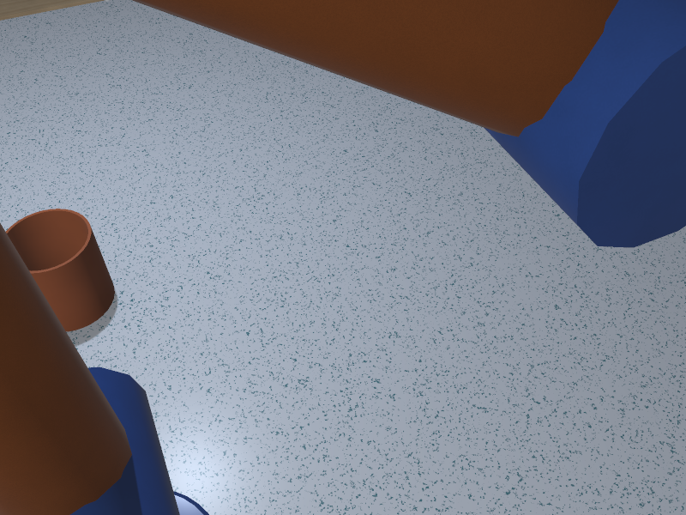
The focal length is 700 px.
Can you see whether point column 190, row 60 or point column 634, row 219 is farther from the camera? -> Point column 190, row 60
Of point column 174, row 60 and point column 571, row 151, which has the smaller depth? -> Point column 571, row 151
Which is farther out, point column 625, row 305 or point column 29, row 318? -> Point column 625, row 305
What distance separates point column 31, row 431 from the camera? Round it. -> About 31 centimeters
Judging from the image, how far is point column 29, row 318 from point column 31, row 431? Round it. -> About 6 centimeters
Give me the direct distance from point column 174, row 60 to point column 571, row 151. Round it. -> About 96 centimeters
